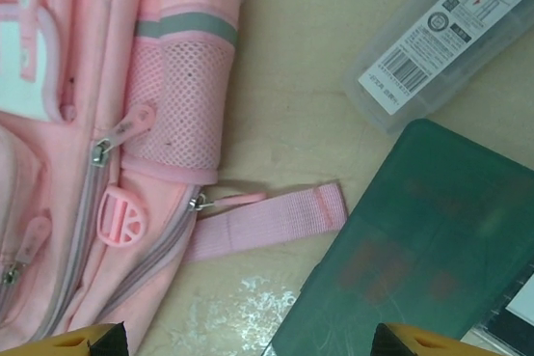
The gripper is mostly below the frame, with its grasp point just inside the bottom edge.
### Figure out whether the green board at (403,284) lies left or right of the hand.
Right, I think.

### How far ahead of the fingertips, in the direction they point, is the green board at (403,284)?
About 7.4 centimeters, forward only.

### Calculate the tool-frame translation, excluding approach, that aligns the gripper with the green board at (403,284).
Shift 7.2 centimeters to the right and 4.1 centimeters down.

